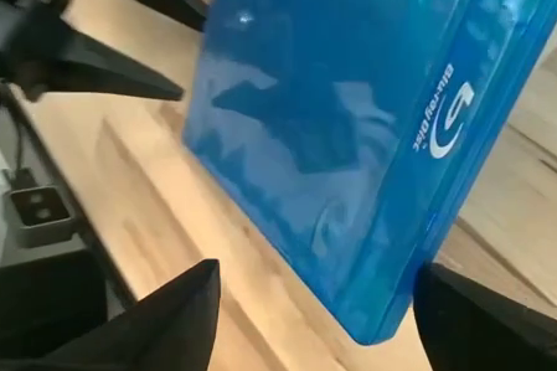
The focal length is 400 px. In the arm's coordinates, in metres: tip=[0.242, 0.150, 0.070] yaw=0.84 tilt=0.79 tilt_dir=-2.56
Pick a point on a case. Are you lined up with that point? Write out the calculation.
Case: pixel (381, 321)
Going straight down, the gripper lands at: (440, 225)
Gap right in the image ≈ 0.015 m, after correcting for the viewing angle (in raw pixels, the point is left of the landing spot)
Gap up in the image ≈ -0.012 m
Image right, in the arm's axes = (cos(yaw), sin(yaw)) = (cos(0.84), sin(0.84)) = (0.667, 0.745)
Image up, in the arm's axes = (-sin(yaw), cos(yaw)) = (-0.745, 0.667)
Move = gap right × image right + gap up × image up = 0.015 × (0.667, 0.745) + (-0.012) × (-0.745, 0.667) = (0.019, 0.003) m
New position = tip + move = (0.242, 0.150) + (0.019, 0.003) = (0.261, 0.153) m
Length of the move = √(0.019² + 0.003²) = 0.019 m
Lined up (within 0.02 m)? 0.019 < 0.02, so yes
